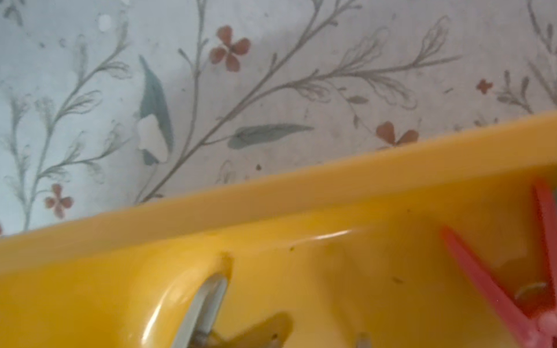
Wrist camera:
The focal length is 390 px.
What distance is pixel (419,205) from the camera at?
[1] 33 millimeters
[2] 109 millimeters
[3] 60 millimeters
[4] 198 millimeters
2
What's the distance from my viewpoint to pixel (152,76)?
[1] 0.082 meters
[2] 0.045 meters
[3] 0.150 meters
3
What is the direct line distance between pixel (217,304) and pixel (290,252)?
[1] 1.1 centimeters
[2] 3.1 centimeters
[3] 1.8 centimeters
2
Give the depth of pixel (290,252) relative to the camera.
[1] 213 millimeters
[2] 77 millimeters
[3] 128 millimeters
3
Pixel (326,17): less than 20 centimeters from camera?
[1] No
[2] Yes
2
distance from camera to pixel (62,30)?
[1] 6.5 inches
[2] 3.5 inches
1
